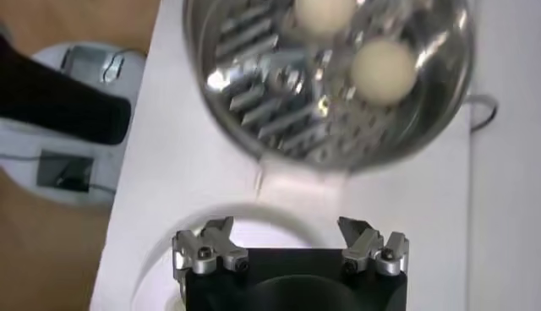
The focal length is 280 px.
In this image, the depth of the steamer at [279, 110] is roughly 32.8 centimeters.
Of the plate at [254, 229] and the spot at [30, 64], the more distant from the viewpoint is the spot at [30, 64].
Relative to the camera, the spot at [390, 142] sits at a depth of 32.8 centimeters.
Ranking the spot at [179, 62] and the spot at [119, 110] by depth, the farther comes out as the spot at [119, 110].
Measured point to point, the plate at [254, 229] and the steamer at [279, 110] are 19.4 centimeters apart.
